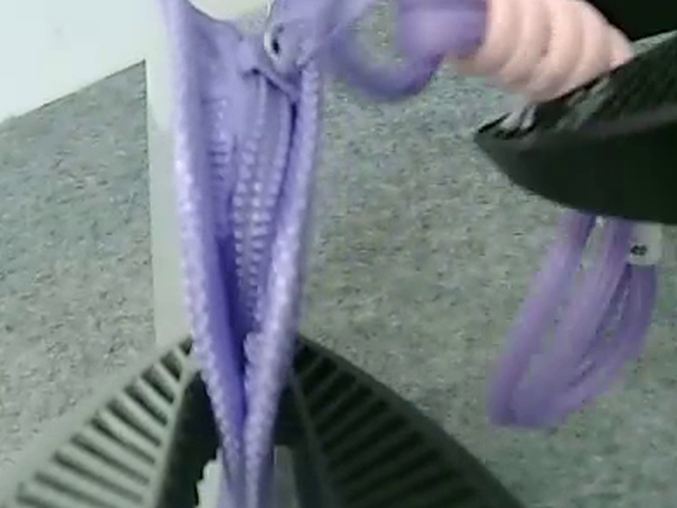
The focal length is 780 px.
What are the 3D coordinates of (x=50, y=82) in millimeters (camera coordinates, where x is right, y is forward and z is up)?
(-185, 489, 111)

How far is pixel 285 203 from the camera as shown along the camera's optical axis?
0.11 metres

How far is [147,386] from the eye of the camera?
10.7cm

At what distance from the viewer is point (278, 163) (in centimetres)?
11.1

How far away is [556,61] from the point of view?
0.419 feet

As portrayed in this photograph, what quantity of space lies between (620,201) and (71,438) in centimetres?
7.7

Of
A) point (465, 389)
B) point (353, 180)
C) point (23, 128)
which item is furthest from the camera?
point (23, 128)

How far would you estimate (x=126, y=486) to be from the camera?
0.09m

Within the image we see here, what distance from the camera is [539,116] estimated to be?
126 mm

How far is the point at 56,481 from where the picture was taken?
90 millimetres

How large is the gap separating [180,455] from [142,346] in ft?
0.83

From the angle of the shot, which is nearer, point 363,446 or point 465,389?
point 363,446

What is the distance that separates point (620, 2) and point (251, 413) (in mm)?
97

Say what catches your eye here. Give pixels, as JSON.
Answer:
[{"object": "zipper band", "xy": [244, 322]}]

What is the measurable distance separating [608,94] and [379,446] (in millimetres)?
59

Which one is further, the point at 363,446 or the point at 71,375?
the point at 71,375

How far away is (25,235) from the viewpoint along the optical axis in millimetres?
407

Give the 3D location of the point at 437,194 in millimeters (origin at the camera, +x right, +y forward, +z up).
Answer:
(47, 375, 29)
